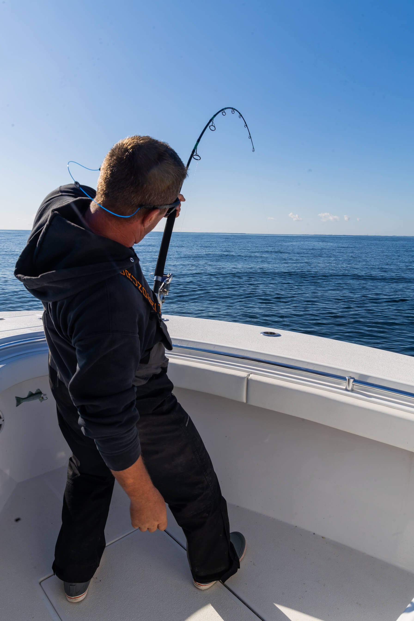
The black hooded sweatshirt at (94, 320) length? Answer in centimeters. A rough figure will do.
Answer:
82 centimeters
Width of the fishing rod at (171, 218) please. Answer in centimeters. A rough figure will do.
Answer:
3 centimeters
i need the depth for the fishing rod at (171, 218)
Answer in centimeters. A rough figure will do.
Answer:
208 centimeters
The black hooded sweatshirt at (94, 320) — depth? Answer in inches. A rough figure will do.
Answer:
46 inches
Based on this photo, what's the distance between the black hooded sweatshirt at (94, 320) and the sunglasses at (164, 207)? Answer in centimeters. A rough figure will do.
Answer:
42 centimeters
